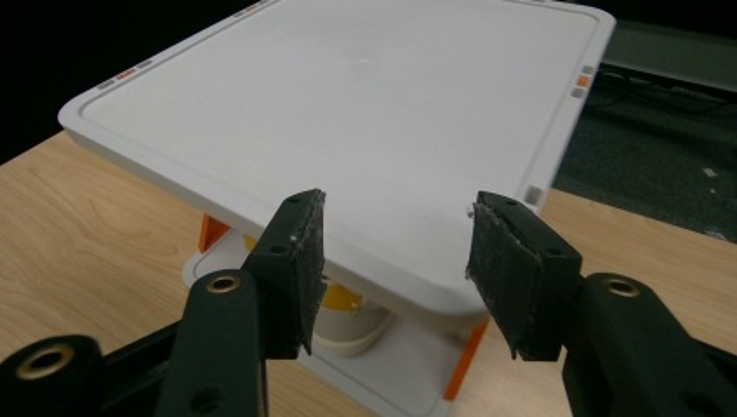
Guess how far the surface at [593, 181] is from the lens.
about 47.4 in

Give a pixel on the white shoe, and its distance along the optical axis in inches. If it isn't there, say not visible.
not visible

